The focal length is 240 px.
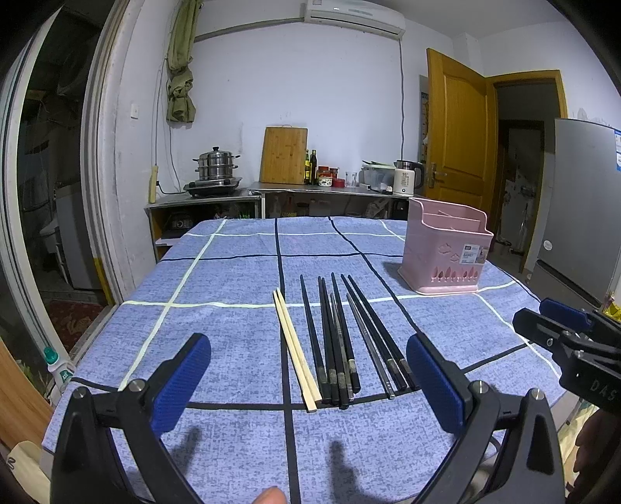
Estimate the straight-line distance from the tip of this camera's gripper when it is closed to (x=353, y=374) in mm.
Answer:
110

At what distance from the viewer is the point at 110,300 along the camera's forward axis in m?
1.082

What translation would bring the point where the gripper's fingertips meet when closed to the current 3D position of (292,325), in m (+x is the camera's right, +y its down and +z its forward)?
(-0.017, 0.034, 0.144)

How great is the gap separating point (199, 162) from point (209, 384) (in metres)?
1.468

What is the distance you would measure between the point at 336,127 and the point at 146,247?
1.574m

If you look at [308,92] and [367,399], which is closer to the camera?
[367,399]

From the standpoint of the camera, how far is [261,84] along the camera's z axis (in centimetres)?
137.5

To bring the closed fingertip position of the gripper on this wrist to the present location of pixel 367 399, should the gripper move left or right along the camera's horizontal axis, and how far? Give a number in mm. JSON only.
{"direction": "right", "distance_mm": 54}

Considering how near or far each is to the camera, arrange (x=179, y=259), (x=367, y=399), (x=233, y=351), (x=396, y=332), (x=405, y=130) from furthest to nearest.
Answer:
(x=405, y=130)
(x=179, y=259)
(x=396, y=332)
(x=233, y=351)
(x=367, y=399)

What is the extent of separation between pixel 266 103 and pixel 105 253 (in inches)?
57.85

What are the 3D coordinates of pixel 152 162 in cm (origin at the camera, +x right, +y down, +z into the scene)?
(-96.5, -65.0, 116.1)

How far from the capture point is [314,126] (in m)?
1.565

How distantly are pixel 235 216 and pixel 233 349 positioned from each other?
1.257 metres

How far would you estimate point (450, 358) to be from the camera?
0.709 ft

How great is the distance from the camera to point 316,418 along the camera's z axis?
16.5cm

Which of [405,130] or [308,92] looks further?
[405,130]

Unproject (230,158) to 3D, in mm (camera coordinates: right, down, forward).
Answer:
(-485, -688, 1361)

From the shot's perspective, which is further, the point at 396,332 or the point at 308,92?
the point at 308,92

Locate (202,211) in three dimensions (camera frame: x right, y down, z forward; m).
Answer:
(-0.675, -0.354, 1.416)

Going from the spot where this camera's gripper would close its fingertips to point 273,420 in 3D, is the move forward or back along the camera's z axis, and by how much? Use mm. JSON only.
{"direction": "forward", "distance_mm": 30}

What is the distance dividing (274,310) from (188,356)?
0.724ft

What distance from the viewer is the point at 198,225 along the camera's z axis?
64.1 centimetres

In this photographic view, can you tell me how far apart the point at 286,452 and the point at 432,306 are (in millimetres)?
274

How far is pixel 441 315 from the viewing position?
28.9 cm

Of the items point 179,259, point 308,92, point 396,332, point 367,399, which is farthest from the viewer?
point 308,92

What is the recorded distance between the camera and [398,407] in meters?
0.171

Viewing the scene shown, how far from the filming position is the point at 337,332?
26.4 centimetres
